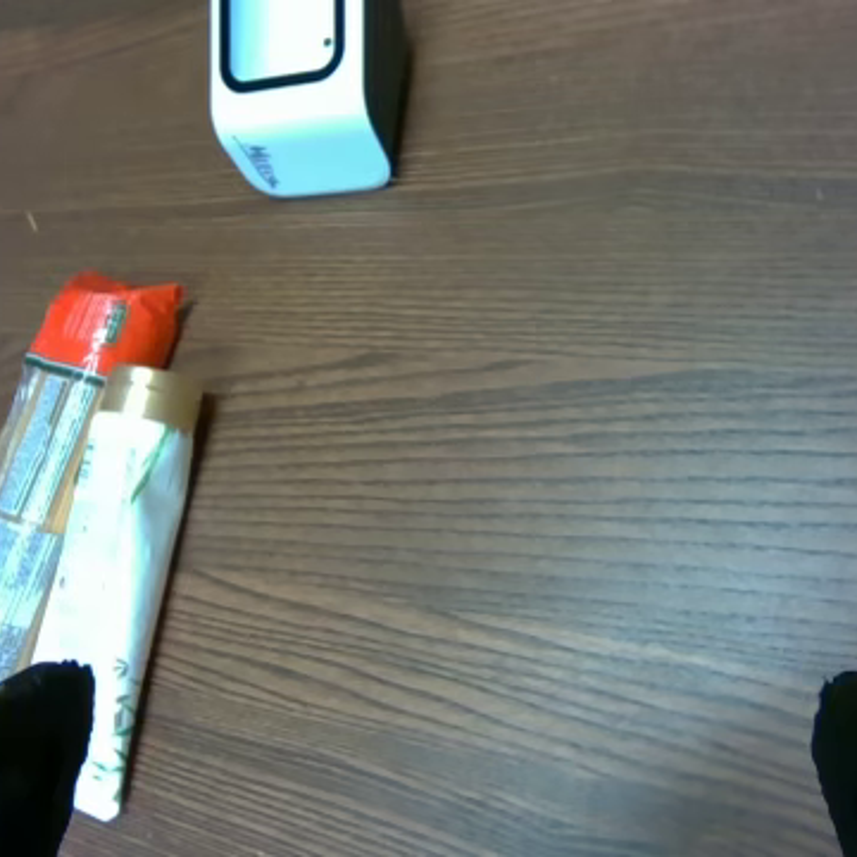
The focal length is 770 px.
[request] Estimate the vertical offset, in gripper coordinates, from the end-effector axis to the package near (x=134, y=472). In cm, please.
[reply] down by 10.5 cm
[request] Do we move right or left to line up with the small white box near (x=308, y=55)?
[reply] left
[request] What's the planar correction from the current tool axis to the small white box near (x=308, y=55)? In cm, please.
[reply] left by 7.4 cm, up by 8.0 cm
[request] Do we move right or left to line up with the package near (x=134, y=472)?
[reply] left
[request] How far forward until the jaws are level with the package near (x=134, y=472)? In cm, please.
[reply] 25.7 cm
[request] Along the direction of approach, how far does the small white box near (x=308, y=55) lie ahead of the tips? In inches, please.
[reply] 13.8 in
